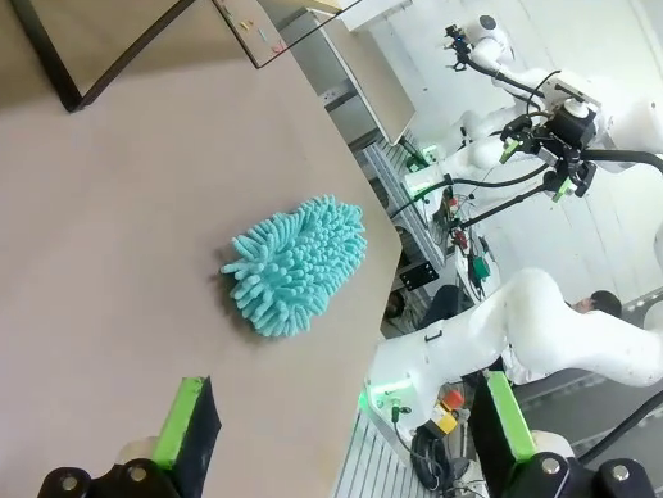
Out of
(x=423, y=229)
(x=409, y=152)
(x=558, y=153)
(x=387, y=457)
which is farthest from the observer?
(x=409, y=152)

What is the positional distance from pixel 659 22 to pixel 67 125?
11.603 feet

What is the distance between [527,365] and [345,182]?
44.1cm

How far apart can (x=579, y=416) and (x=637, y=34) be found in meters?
2.679

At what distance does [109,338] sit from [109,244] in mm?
74

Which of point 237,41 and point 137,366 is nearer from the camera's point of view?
point 137,366

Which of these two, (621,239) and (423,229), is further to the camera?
(621,239)

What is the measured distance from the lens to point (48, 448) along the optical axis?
21.4cm

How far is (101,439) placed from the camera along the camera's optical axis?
0.248 meters

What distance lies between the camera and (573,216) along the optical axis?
309.1cm

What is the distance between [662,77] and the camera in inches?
101.66

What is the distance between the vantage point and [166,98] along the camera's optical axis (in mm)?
455

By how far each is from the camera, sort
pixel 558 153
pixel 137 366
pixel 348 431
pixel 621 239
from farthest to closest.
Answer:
pixel 621 239, pixel 558 153, pixel 348 431, pixel 137 366

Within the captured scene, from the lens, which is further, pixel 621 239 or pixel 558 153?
pixel 621 239

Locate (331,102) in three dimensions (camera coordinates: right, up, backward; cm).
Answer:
(-0.1, 57.9, -177.6)

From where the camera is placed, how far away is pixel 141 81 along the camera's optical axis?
430mm

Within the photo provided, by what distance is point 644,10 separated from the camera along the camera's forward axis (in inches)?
95.23

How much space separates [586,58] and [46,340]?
3411mm

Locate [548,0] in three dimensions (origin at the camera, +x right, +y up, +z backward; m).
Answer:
(1.450, 1.682, -2.591)

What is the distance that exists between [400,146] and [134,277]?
6.489ft

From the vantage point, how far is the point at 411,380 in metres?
0.825

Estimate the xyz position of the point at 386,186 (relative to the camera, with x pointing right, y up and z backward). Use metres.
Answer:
(0.219, 0.248, -1.833)

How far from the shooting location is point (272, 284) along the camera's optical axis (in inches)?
16.65
